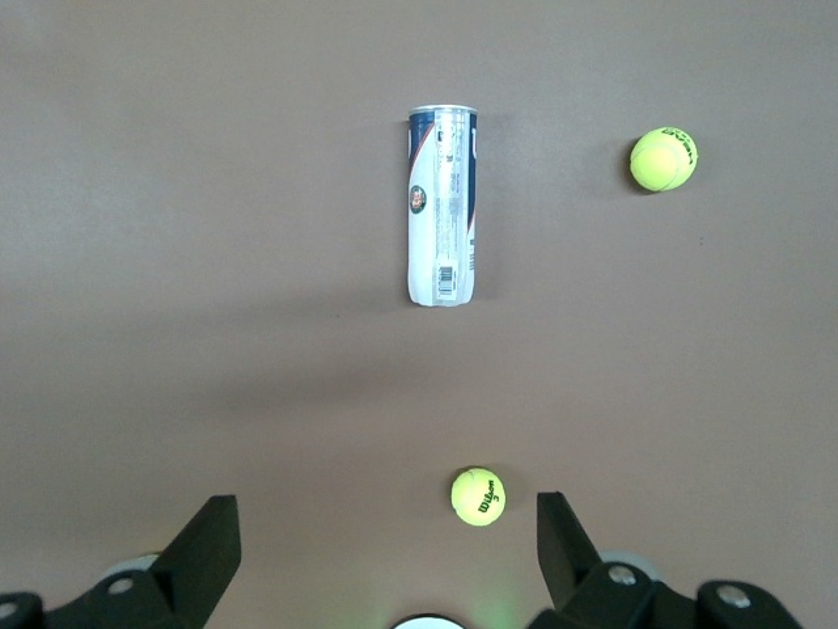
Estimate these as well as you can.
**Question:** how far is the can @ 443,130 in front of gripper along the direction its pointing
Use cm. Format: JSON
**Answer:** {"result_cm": 36.9}

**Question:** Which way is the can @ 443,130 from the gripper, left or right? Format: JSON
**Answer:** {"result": "right"}

